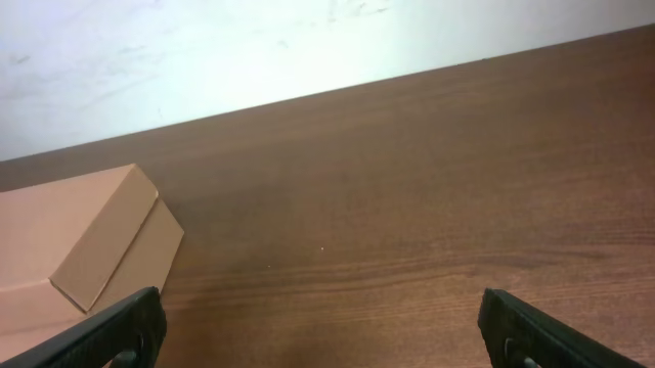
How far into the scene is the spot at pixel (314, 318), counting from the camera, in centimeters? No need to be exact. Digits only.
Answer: 26
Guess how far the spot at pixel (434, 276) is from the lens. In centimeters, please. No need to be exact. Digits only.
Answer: 27
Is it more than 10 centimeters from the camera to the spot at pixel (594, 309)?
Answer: Yes
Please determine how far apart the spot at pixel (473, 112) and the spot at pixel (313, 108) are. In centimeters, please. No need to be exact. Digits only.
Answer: 25
